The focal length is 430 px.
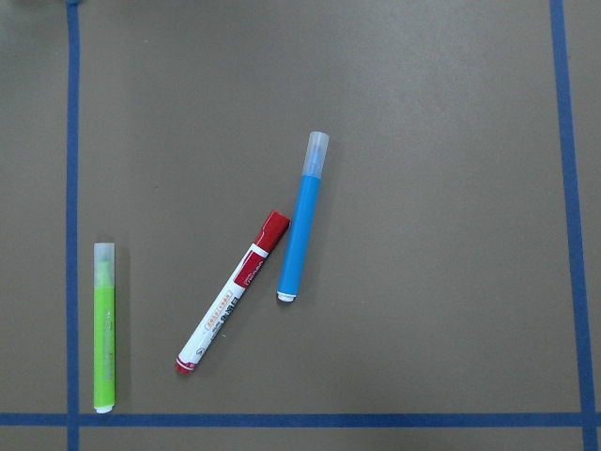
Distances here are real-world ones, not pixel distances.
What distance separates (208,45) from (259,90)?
0.061 metres

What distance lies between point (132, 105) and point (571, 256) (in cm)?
36.8

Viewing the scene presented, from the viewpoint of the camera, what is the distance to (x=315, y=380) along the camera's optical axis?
332mm

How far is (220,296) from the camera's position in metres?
0.334

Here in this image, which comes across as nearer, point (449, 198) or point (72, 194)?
point (449, 198)

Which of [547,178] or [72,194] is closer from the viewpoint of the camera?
[547,178]

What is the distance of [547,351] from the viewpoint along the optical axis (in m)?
0.317

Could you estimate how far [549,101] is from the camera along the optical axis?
0.333 metres

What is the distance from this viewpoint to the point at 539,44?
1.107 feet

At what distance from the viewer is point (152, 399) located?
344 mm

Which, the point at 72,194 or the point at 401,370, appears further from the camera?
the point at 72,194

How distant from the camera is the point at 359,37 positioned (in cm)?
35.3

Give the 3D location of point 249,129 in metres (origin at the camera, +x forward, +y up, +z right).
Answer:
(0.355, 0.078, -0.042)

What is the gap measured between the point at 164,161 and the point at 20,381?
0.714 feet

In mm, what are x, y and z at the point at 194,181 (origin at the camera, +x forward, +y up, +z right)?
(356, 35, -87)

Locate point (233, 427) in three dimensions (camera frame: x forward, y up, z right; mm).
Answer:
(335, -158, -52)

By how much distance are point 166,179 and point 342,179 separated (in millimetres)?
145

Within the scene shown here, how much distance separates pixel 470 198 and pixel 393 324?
0.113 metres

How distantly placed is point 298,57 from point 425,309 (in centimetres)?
22.6

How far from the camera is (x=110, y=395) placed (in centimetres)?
34.3

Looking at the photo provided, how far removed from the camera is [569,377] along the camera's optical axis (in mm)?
314
